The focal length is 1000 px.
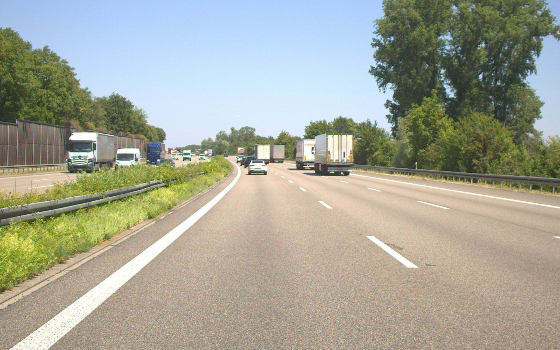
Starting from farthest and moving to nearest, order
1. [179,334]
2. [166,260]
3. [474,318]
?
[166,260], [474,318], [179,334]

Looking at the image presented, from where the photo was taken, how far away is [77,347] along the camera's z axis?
807 centimetres

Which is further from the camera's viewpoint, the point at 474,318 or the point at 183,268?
the point at 183,268

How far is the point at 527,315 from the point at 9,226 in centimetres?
968

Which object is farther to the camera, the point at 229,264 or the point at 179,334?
the point at 229,264

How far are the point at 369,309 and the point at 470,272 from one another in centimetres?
387

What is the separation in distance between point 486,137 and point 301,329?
67.1 meters

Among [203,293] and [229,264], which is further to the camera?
[229,264]

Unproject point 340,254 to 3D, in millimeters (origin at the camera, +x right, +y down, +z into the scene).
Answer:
(1014, 1337, 16162)

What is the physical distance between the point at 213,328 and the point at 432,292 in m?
3.49

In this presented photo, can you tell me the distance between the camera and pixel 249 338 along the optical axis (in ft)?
28.3

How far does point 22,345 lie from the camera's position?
8.22 m

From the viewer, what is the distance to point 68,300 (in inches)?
428

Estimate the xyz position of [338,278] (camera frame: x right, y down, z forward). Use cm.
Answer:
(77, 137, 1288)

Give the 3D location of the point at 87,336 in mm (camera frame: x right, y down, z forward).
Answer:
(-1659, 1429, 8707)

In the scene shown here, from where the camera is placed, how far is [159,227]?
72.7ft

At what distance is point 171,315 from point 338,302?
1919 mm

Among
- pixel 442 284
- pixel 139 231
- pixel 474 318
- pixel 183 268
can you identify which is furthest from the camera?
pixel 139 231

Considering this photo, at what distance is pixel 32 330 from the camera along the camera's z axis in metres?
8.93

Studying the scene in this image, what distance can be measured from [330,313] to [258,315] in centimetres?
74

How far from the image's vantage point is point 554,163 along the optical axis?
197ft

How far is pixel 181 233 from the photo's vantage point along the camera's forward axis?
2021cm

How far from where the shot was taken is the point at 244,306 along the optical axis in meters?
10.4
